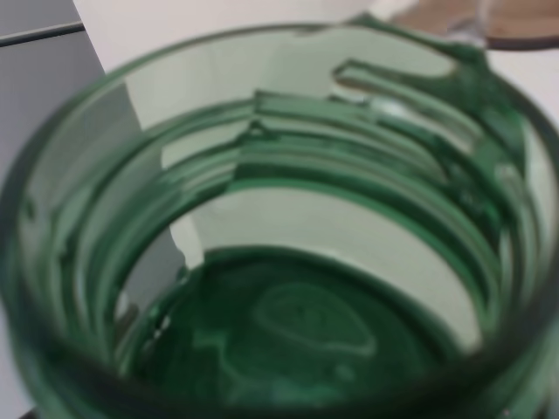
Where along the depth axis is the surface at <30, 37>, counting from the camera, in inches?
The surface at <30, 37> lies at roughly 17.6 in from the camera.
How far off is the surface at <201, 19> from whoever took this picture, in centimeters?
The surface at <201, 19> has a depth from the camera of 28.0 cm.
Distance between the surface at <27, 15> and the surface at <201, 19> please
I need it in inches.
Going straight from the surface at <27, 15> to the surface at <201, 19> covers 9.4 in.
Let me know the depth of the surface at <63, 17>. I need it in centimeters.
In this image, the depth of the surface at <63, 17> is roughly 46.0 cm.
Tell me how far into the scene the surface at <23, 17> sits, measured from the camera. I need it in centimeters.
The z-distance from the camera to the surface at <23, 17> is 44.0 cm.
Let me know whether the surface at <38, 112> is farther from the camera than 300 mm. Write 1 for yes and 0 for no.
1
